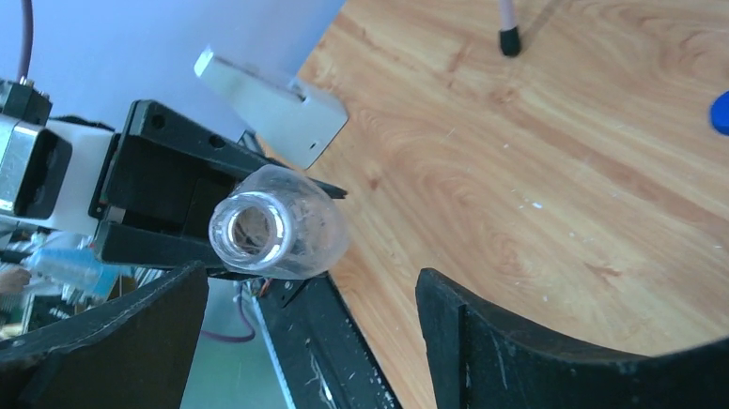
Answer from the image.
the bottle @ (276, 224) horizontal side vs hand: Left
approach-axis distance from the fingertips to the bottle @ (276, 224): 1.8 cm
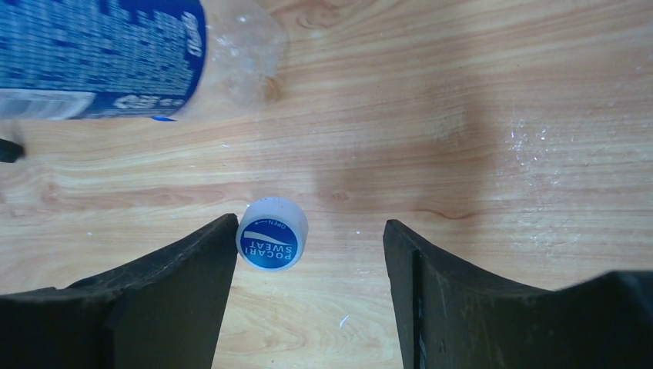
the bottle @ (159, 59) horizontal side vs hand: Left
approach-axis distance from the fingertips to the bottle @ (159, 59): 1.9 cm
